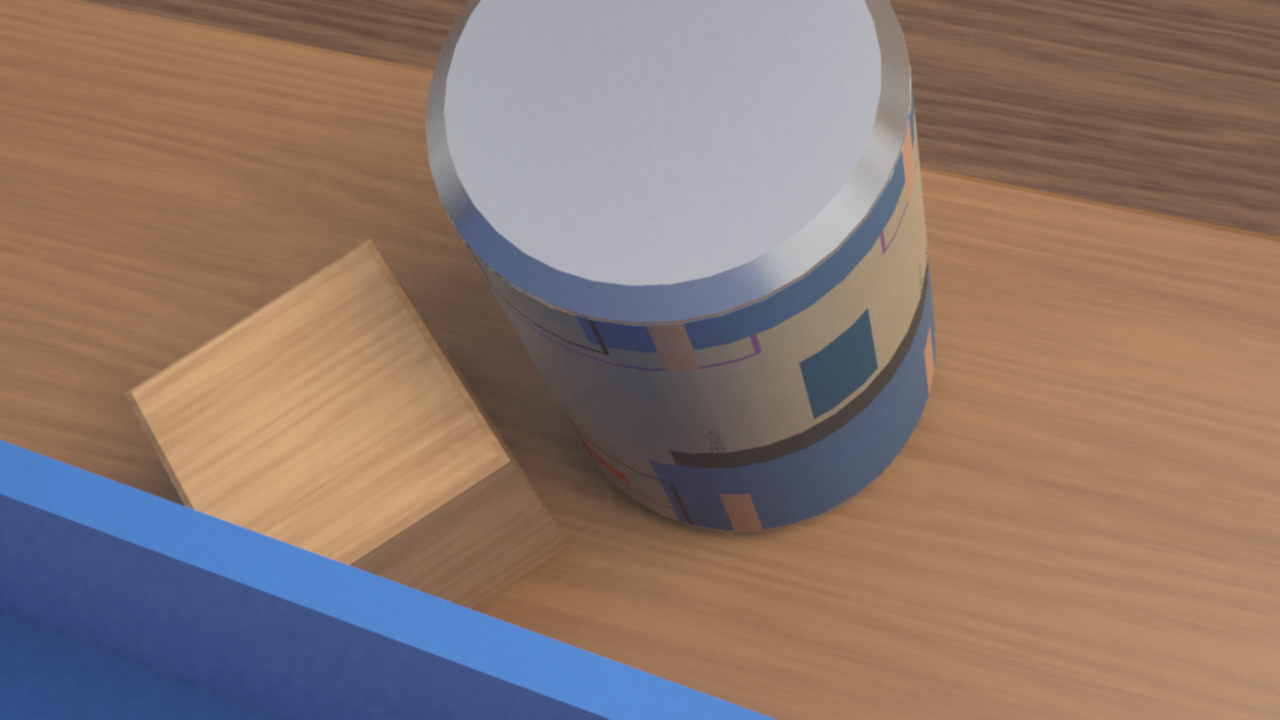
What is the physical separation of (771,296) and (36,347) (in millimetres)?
204

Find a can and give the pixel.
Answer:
(700, 237)

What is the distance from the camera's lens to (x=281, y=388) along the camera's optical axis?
0.354 meters

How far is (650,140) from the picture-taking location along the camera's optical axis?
293mm

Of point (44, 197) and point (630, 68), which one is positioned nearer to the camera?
point (630, 68)

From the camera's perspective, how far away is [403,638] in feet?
0.681

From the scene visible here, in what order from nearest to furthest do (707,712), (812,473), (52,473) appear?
(707,712)
(52,473)
(812,473)

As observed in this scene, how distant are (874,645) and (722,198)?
4.63 inches

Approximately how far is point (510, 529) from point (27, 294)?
0.444 ft

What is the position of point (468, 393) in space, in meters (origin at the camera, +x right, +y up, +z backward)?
(-0.030, -0.006, -0.351)

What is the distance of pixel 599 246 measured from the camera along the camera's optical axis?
0.946ft

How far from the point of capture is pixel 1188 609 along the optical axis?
364 millimetres

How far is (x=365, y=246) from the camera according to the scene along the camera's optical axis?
0.362 m

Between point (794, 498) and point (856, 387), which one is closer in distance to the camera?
point (856, 387)

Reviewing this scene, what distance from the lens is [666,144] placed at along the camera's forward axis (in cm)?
29.3

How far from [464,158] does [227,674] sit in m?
0.098

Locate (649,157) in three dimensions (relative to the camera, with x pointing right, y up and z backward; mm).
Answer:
(1, 30, -292)

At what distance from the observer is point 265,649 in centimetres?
26.8
